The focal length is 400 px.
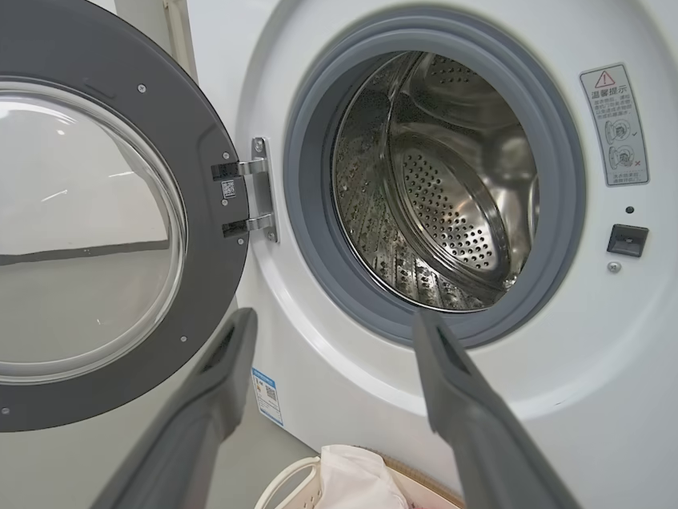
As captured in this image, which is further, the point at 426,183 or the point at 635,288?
the point at 426,183

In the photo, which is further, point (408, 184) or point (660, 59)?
point (408, 184)

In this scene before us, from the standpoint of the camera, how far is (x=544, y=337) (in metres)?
0.368

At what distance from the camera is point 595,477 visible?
0.352m

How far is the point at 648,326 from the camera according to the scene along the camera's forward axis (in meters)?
0.300

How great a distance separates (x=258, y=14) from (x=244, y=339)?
46.1cm

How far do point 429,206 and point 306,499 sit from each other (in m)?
0.588

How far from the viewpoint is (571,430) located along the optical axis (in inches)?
13.91

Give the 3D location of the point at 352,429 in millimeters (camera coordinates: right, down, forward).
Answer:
(20, 261, 569)

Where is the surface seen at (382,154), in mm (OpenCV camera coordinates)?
(88, -205, 838)

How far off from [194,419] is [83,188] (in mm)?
426

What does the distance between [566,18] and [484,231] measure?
1.656 feet

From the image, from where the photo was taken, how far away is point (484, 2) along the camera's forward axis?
32.1 centimetres

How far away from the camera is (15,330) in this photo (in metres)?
0.404

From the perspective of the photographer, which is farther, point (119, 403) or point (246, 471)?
point (246, 471)

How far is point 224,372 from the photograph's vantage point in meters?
0.083

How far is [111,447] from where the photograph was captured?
0.725 m

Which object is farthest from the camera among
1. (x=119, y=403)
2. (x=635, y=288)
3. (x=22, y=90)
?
(x=119, y=403)

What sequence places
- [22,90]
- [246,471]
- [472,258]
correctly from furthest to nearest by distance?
[472,258] → [246,471] → [22,90]

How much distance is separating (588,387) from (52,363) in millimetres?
561

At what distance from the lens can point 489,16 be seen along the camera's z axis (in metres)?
0.322

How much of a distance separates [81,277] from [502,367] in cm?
47.0

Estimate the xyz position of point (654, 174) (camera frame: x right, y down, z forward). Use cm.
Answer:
(22.0, -5.6, 28.4)
